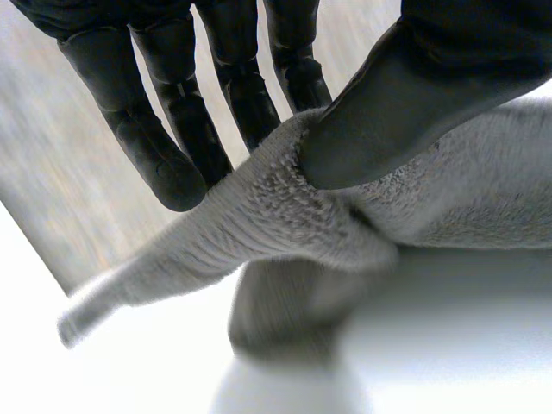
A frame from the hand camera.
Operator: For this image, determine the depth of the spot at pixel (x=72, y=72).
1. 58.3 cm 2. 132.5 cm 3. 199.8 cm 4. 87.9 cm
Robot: 1
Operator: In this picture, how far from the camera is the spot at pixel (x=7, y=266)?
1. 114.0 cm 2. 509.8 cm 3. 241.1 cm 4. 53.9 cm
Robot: 4
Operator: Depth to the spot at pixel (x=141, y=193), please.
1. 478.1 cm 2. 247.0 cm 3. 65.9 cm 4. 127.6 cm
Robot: 3
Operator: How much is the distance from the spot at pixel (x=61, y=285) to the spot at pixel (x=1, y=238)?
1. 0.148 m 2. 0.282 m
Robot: 1
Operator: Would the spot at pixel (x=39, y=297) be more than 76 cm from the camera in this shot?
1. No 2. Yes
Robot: 1
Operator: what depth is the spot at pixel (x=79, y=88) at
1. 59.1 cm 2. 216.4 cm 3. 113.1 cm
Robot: 1
